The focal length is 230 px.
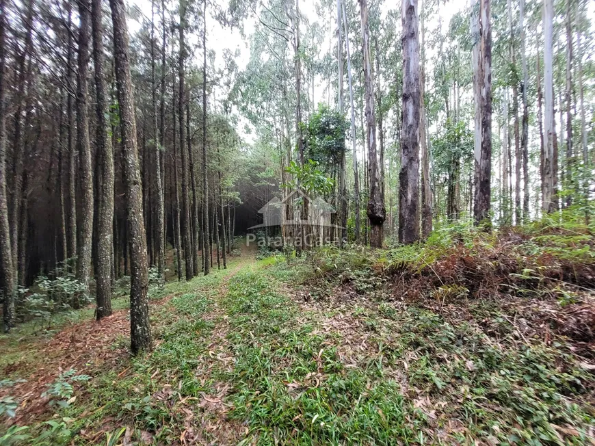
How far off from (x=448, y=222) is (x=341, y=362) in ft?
14.4

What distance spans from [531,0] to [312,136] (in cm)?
1181

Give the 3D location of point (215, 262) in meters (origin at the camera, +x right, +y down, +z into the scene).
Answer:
(-6.73, 3.24, 19.11)

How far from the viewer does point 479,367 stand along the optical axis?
2.09 m

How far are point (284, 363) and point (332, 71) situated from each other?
55.0ft

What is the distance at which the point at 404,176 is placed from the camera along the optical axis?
17.5 feet

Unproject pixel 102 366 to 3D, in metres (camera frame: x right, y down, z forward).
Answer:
(-2.49, 1.83, 2.96)

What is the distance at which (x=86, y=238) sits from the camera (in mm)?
6207

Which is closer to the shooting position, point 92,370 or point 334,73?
point 92,370

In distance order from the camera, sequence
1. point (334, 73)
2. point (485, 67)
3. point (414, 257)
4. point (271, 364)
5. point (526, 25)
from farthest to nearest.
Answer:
point (334, 73)
point (526, 25)
point (485, 67)
point (414, 257)
point (271, 364)

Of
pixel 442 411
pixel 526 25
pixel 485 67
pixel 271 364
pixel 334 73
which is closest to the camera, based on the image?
pixel 442 411

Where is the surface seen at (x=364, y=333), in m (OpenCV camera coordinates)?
(0.83, 1.36, 2.85)

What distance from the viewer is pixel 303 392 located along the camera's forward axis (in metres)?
2.10

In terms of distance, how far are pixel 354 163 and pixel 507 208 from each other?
5653 mm

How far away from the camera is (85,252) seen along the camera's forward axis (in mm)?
6281

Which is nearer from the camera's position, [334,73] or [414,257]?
[414,257]

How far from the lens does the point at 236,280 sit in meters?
6.86

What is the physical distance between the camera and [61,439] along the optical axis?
5.98 ft

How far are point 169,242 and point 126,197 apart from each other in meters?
21.8

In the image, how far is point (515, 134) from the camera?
12125 mm

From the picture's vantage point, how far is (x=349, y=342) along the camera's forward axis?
272cm

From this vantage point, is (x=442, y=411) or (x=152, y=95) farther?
(x=152, y=95)

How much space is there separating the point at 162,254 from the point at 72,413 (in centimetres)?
760
